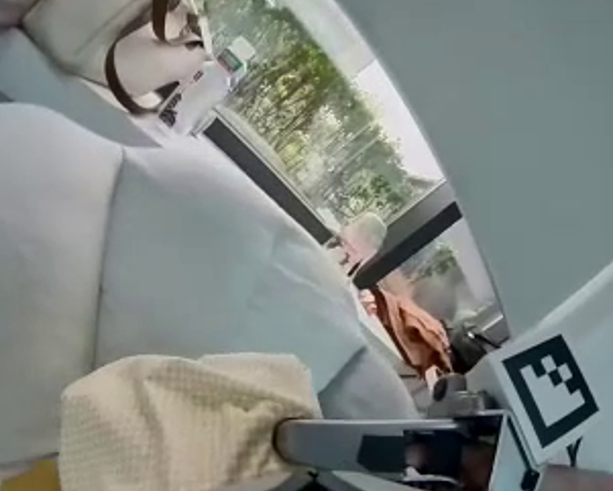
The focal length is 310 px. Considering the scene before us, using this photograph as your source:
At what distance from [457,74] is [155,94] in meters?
0.657

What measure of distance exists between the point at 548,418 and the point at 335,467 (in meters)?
0.120

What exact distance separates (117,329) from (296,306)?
25.0cm

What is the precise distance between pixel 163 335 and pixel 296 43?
98.5cm

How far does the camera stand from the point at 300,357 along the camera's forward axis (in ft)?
1.452

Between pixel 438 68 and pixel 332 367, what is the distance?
702 millimetres

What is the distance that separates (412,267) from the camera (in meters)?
1.380

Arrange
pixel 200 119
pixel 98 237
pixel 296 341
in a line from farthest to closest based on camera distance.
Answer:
pixel 200 119 → pixel 296 341 → pixel 98 237

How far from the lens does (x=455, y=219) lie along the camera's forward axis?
3.112 feet

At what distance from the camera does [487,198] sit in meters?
0.873

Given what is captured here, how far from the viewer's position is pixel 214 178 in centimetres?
40.5

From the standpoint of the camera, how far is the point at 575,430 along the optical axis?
0.113m

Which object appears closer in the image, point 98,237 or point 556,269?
point 98,237

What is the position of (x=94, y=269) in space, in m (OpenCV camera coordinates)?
(-0.218, 0.017, 0.284)

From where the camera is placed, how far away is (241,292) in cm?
41.2

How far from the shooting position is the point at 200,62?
0.608 m

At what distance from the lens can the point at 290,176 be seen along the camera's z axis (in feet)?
3.933

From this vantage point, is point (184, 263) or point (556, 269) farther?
point (556, 269)

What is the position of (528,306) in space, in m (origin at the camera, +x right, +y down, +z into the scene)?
(1.002, 0.232, 1.199)

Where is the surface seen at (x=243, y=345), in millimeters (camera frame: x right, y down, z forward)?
(-88, 135, 404)

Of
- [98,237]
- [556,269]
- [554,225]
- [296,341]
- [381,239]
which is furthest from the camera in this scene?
[556,269]

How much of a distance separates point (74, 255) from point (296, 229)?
32.8 cm

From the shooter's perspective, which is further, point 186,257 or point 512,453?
point 186,257
